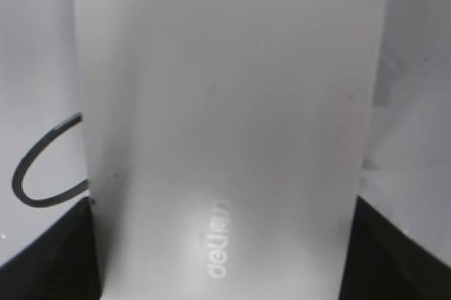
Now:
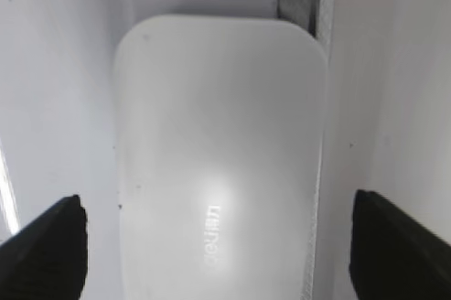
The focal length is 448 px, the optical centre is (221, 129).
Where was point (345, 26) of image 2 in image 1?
out of view
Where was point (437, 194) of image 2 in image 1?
out of view
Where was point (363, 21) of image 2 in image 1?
out of view
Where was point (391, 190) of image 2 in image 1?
out of view
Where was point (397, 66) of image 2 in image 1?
out of view
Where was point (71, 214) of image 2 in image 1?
on the gripper
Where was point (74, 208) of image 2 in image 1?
on the gripper
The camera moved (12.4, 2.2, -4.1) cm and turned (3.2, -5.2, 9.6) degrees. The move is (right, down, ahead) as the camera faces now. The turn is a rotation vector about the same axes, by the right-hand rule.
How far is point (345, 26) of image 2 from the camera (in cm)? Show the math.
Same point in image 1: out of view, so can't triangulate
Depth by eye ≈ 16.2 cm
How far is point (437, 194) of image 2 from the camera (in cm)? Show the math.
Same point in image 1: out of view, so can't triangulate
Depth by eye ≈ 18.6 cm
